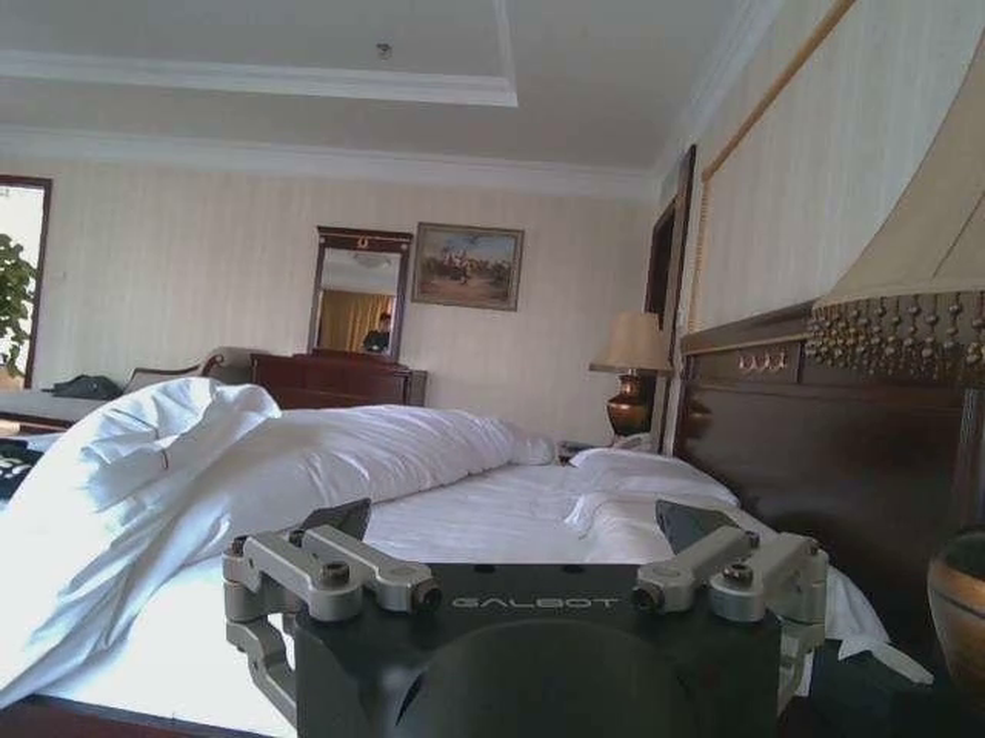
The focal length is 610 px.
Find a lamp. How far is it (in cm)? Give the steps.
Location: (637, 352)
Edges: (615, 318), (649, 414)
Apparent size = sqrt((649 - 615)**2 + (414 - 318)**2) = 102 px
Real size ~ 50.9 cm
Distance = focal length * real size / apparent size = 610 * 50.9 / 102 = 304.4 cm
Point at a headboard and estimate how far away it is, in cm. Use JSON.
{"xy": [864, 465], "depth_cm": 109.6}
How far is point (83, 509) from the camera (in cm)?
86.7
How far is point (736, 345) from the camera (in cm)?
187.2
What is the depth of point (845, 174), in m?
1.360
